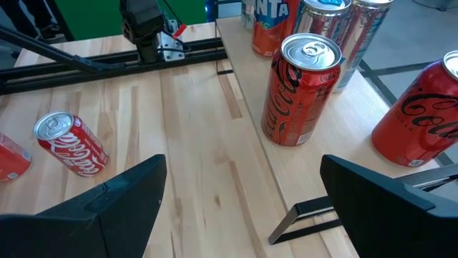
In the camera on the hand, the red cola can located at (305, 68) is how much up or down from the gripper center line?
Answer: Up: 0.033 metres.
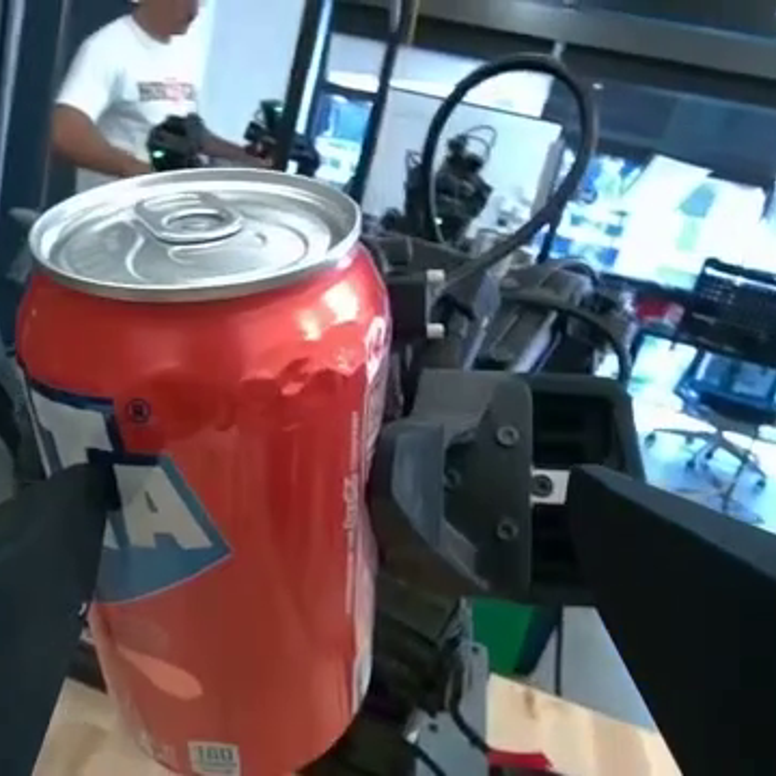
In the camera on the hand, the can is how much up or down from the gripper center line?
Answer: Up: 0.029 metres.
